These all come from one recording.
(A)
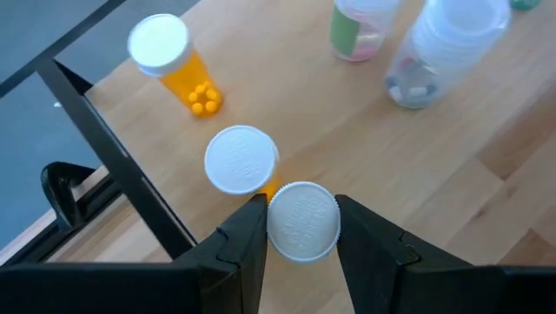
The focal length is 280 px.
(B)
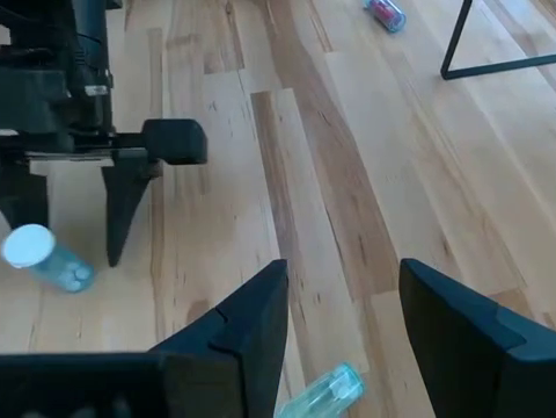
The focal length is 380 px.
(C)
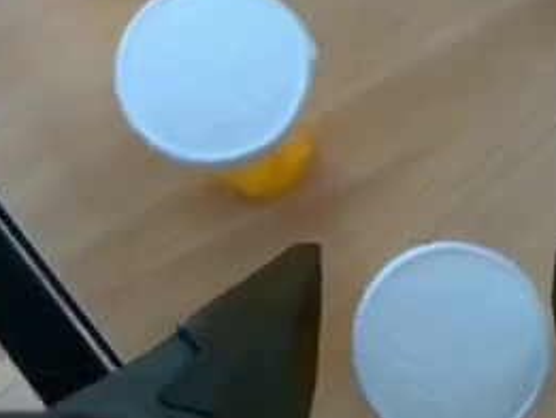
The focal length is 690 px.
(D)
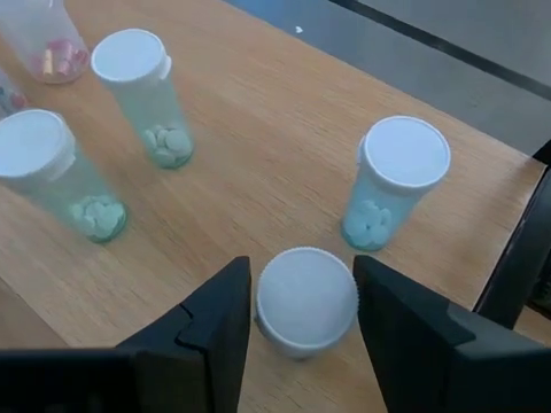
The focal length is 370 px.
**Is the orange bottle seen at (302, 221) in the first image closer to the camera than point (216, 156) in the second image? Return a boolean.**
True

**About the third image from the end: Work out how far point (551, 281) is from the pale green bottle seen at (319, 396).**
Around 0.192 meters.

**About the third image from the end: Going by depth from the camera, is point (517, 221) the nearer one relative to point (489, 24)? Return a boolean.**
True

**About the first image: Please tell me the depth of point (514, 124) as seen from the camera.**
Around 0.302 meters.

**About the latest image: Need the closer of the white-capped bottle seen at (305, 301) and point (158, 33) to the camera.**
The white-capped bottle seen at (305, 301).

